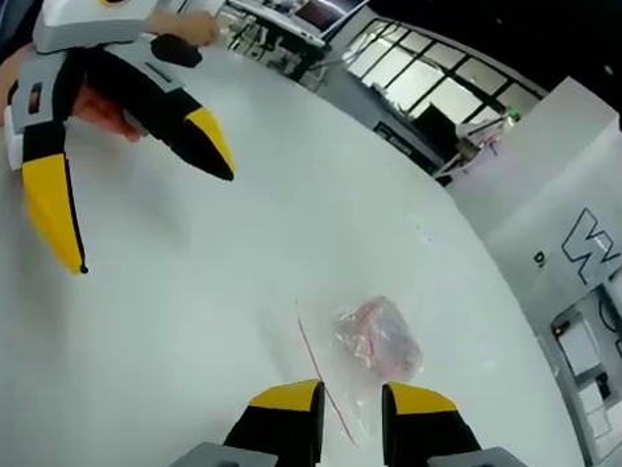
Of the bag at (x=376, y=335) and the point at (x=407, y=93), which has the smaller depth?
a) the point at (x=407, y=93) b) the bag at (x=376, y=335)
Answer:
b
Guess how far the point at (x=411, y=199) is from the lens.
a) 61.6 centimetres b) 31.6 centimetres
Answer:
a
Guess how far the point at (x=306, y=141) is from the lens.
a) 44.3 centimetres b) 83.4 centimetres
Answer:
a
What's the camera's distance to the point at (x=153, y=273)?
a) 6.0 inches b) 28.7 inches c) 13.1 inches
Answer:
a
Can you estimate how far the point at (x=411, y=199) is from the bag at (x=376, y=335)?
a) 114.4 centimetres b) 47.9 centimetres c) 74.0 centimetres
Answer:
b
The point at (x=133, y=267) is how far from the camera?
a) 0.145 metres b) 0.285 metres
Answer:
a
